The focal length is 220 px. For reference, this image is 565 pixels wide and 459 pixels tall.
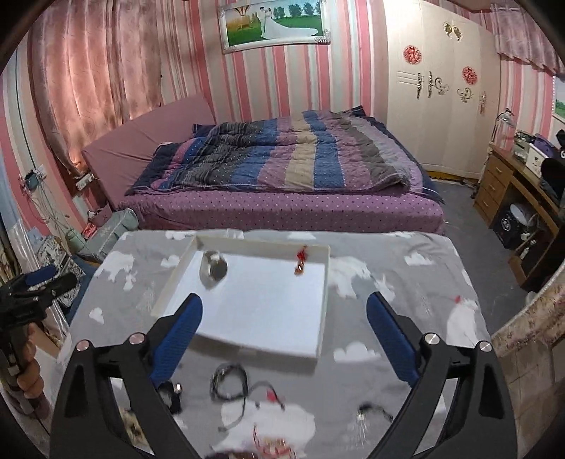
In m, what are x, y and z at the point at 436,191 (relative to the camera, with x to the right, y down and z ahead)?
(0.879, -0.232, 1.005)

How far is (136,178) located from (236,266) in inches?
61.81

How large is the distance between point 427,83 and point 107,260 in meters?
2.76

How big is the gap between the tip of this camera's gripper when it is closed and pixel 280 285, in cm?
31.1

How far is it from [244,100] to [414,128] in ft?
6.97

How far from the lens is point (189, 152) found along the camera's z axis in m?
1.55

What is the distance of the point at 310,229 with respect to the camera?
115.8 centimetres

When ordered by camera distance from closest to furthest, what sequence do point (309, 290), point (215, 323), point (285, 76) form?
point (215, 323)
point (309, 290)
point (285, 76)

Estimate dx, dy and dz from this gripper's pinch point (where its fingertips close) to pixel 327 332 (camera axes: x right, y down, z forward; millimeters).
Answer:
(77, 141, 221)

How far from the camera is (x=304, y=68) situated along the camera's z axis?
82.38 inches

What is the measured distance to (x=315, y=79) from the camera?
218.0 cm

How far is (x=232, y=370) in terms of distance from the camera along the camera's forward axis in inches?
12.06

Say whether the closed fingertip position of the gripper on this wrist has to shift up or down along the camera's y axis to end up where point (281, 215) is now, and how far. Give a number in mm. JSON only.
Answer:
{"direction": "up", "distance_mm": 123}

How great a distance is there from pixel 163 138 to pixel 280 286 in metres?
2.04

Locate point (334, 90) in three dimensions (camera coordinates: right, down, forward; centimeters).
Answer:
(63.6, -176.6, 223.9)

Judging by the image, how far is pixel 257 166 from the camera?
1.32 metres

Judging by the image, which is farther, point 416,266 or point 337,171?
point 337,171

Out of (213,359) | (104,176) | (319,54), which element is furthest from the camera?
(319,54)

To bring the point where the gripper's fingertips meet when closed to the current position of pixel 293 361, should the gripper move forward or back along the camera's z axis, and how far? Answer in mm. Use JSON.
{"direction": "forward", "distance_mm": 187}

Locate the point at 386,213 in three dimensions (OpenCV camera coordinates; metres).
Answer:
(0.524, -0.093, 1.018)

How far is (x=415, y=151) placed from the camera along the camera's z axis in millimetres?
2013

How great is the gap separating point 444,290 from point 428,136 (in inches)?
89.96

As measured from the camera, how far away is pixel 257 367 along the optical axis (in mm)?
312

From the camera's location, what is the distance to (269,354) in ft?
1.07

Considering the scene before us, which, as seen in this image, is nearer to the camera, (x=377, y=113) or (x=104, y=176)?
(x=104, y=176)

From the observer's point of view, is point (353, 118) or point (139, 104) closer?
point (139, 104)

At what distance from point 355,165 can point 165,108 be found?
1.97 metres
